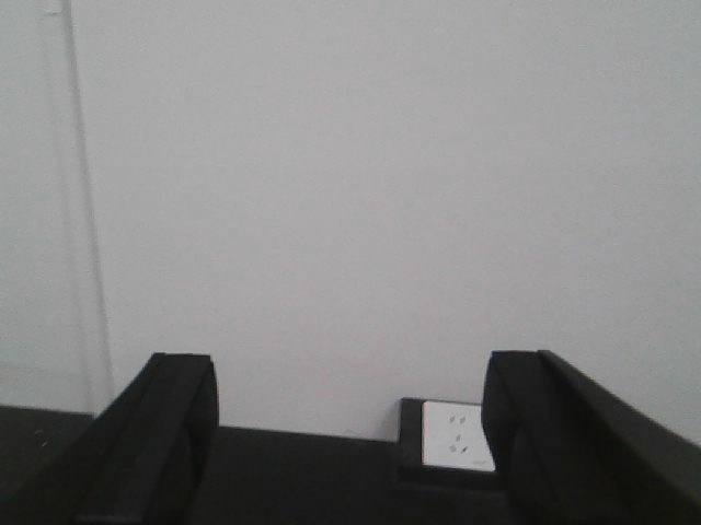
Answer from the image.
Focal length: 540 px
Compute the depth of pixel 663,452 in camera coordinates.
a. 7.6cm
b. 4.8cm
a
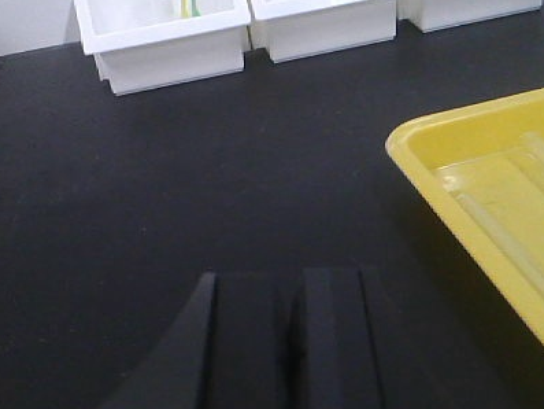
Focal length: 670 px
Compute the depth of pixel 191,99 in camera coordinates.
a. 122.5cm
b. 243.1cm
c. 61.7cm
c
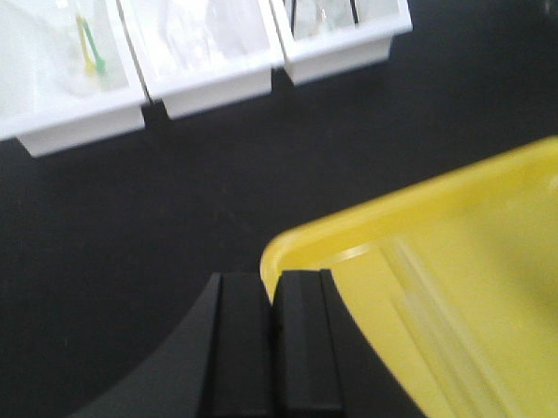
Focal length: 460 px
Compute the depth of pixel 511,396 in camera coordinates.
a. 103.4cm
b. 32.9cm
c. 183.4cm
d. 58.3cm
b
